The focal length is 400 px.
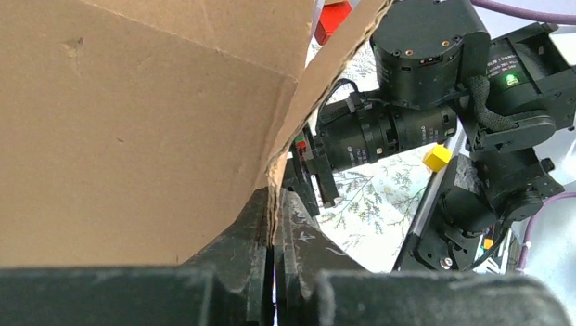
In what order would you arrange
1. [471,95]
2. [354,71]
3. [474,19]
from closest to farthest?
[474,19]
[471,95]
[354,71]

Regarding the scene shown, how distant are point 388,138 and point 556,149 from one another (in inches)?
7.35

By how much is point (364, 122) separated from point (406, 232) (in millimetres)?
237

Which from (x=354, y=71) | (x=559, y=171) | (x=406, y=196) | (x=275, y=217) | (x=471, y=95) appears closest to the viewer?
(x=275, y=217)

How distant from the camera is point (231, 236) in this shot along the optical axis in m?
0.096

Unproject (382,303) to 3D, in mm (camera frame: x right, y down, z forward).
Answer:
(7, 11, 32)

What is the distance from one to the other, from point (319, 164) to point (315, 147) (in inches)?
0.76

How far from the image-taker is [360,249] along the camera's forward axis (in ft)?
1.494

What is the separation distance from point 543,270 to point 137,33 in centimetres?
58.9

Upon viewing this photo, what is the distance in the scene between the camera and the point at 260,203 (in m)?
0.123

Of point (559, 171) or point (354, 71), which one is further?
point (354, 71)

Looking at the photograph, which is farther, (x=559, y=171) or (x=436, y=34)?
(x=559, y=171)

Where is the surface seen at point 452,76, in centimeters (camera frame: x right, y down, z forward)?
(10.9, -5.8, 26.4)

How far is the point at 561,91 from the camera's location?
274 millimetres

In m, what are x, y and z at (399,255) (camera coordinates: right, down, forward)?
(0.130, 0.108, 0.472)

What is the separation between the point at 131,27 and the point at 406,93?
195 millimetres

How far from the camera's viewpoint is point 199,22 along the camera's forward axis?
0.381 ft

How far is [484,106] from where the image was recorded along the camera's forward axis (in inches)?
11.23

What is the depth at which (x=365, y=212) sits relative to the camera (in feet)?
1.598

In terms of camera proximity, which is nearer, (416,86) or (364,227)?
(416,86)

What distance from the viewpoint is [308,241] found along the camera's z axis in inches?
3.66

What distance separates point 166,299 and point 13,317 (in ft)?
0.039

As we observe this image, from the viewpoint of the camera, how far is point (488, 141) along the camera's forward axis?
0.293m
